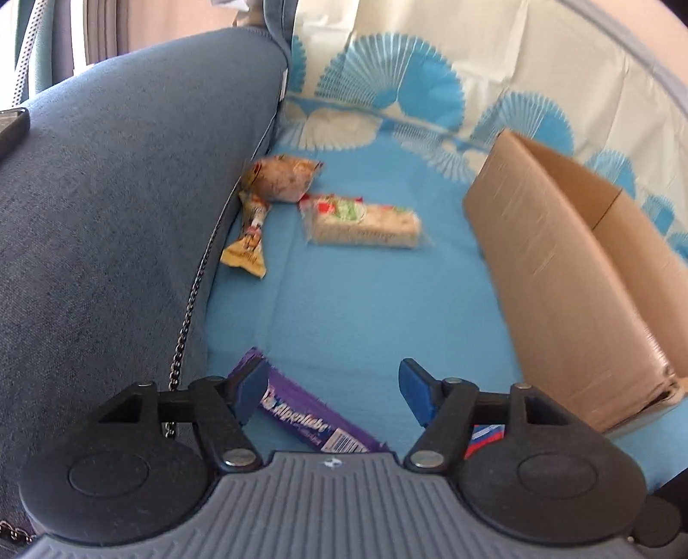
Prompt: Which of these two is further from the camera: the bar at (301, 415), the box at (559, 280)?
Response: The box.

Prompt: Which of these two is further from the camera: the surface at (432, 142), the surface at (77, 355)?
Response: The surface at (432, 142).

Prompt: Which of these two is further from the camera: the surface at (530, 402), the surface at (241, 340)?
Response: The surface at (241, 340).

Prompt: Which of these two is further from the camera: the surface at (537, 234), the surface at (214, 136)?
Response: The surface at (537, 234).

Prompt: Say how far the bar at (301, 415) is from the surface at (77, 355).
Response: 0.129 m.

